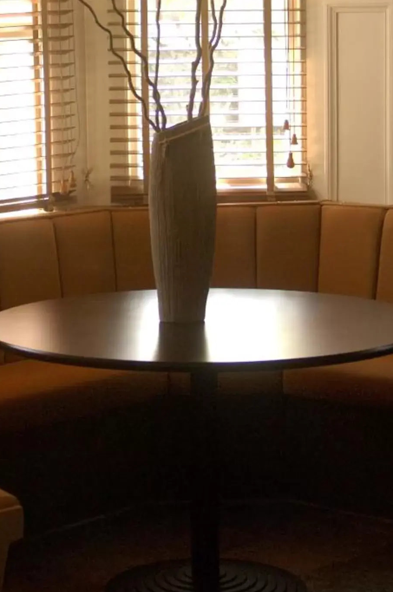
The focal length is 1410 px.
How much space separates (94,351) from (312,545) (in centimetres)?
117

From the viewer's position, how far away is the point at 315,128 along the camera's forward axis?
493 cm

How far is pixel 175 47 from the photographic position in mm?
4798

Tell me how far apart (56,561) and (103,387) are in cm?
50

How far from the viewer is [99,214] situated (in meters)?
4.59

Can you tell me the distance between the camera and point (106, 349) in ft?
10.7

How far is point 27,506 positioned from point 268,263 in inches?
44.1

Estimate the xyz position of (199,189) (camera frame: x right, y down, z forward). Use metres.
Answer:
(0.01, -0.27, 3.53)

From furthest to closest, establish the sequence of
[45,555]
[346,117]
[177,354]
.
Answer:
[346,117] > [45,555] > [177,354]

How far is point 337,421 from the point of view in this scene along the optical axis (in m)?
4.29

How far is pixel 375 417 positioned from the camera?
13.8 feet

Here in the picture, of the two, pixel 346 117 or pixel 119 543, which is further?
pixel 346 117

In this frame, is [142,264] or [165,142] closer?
[165,142]

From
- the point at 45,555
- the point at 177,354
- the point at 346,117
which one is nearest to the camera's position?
the point at 177,354

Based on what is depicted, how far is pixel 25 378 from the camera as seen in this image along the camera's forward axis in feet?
13.3

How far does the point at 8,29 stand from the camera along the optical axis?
460cm

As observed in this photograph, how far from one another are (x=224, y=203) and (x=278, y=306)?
44.3 inches

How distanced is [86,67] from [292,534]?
174cm

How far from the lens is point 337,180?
4.90m

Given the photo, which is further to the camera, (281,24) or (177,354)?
(281,24)

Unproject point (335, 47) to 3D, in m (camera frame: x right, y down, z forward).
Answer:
(0.48, -0.86, 4.85)

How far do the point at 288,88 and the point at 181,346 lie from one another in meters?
1.85

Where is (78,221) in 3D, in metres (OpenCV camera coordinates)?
(-0.38, -0.24, 4.53)
